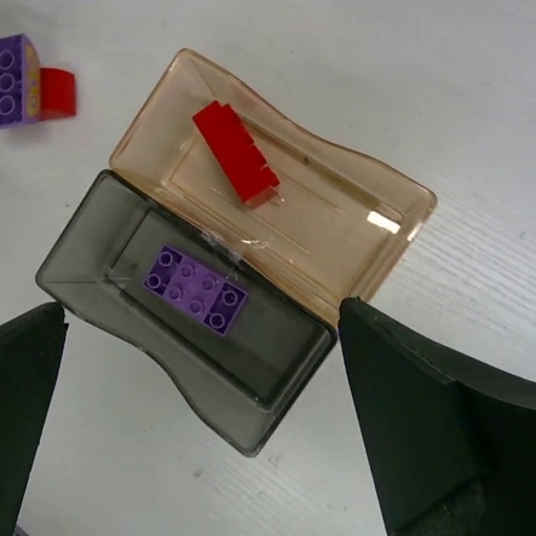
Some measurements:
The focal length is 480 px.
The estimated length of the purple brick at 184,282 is 6.1 centimeters.
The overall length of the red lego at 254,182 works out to 6.7 centimeters.
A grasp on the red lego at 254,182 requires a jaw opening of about 2.4 centimeters.
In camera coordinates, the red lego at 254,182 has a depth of 28.2 centimeters.
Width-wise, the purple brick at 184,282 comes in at 3.2 centimeters.
